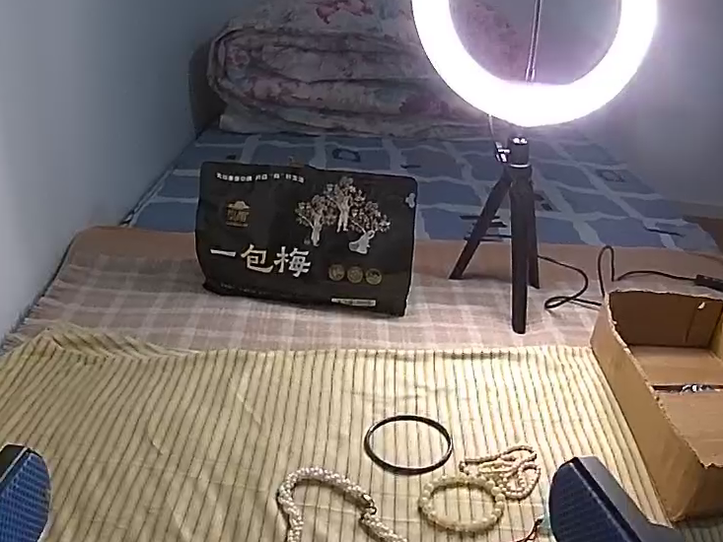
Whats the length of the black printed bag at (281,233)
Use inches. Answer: 9.3
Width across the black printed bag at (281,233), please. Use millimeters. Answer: 144
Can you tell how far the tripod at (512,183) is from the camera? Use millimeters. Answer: 617
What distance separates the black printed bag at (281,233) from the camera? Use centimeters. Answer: 64.9
